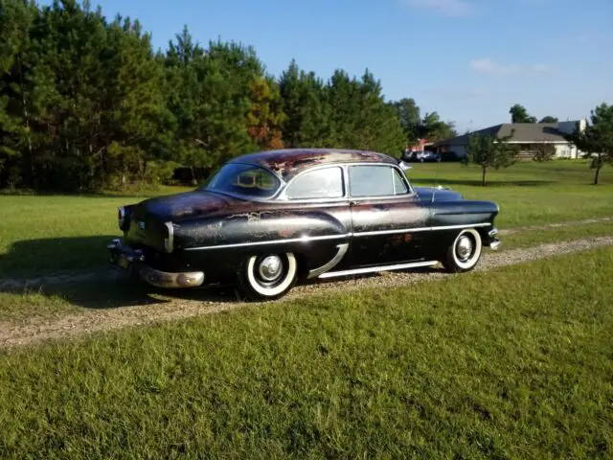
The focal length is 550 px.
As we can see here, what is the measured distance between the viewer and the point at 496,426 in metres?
3.00

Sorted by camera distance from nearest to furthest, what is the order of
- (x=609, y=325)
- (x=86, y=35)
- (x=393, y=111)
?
(x=609, y=325), (x=86, y=35), (x=393, y=111)

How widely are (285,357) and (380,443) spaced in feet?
3.92

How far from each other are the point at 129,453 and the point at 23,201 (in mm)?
18946

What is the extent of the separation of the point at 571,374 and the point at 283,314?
7.76 feet

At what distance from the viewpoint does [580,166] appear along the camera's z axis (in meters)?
57.4

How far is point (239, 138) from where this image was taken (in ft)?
88.5

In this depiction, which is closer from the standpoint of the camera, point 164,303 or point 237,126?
point 164,303

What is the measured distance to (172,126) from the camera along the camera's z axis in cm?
2572

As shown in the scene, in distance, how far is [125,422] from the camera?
9.72 ft

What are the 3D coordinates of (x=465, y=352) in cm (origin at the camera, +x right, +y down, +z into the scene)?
(118, 91, 405)

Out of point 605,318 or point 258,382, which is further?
point 605,318

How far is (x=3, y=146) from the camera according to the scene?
23.8 meters

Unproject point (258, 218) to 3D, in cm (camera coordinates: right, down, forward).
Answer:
(-47, -12, 527)

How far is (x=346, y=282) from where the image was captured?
652 centimetres

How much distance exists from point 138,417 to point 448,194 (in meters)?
5.40

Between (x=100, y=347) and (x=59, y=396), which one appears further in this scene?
(x=100, y=347)

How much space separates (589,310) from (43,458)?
4.75 metres

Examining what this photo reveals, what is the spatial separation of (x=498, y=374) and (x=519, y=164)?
65.5 metres

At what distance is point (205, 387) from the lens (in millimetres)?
3398

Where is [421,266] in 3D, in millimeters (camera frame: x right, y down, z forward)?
(1553, 496, 7332)

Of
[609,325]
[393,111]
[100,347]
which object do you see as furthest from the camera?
[393,111]

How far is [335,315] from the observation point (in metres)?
4.91
